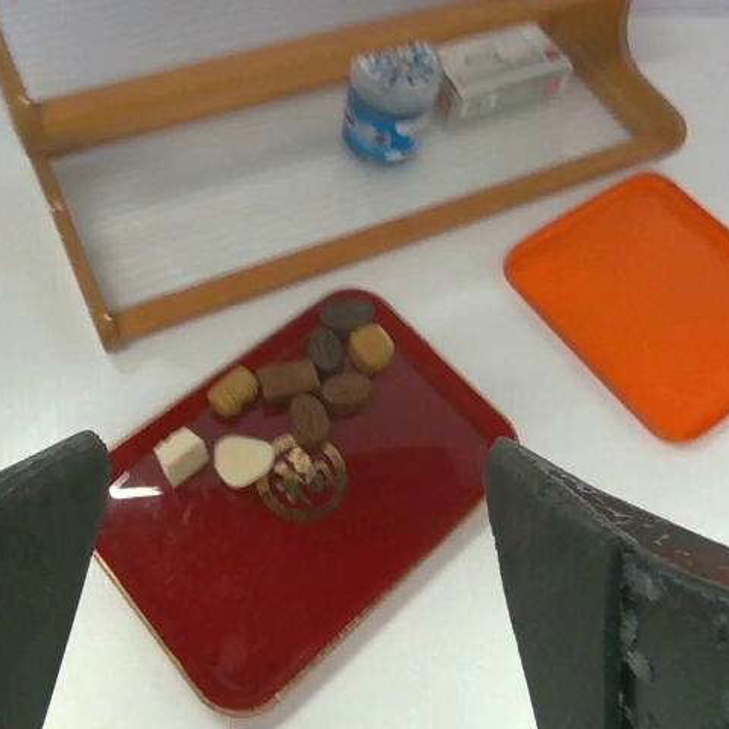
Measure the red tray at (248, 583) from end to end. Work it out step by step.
Actual size ≈ 24.2 cm
Edges: (146, 621), (430, 349)
Size in pixels = √((430 − 146)² + (621 − 349)²) = 393 px
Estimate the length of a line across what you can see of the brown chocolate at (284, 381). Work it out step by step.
Actual size ≈ 3.7 cm
Edges: (260, 388), (316, 374)
Size in pixels = √((316 − 260)² + (388 − 374)²) = 58 px
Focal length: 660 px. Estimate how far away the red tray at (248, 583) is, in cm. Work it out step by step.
Depth = focal length × actual size ÷ size in pixels = 660 × 24.2 ÷ 393 = 40.6 cm
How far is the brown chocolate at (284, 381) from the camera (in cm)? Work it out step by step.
Depth = focal length × actual size ÷ size in pixels = 660 × 3.7 ÷ 58 = 42.1 cm
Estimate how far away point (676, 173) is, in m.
0.555
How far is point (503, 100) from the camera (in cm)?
53.7
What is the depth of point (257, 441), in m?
0.394
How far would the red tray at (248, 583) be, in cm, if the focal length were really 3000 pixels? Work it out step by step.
Depth = focal length × actual size ÷ size in pixels = 3000 × 24.2 ÷ 393 = 184.7 cm
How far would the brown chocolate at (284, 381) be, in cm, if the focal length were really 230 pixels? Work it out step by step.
Depth = focal length × actual size ÷ size in pixels = 230 × 3.7 ÷ 58 = 14.7 cm
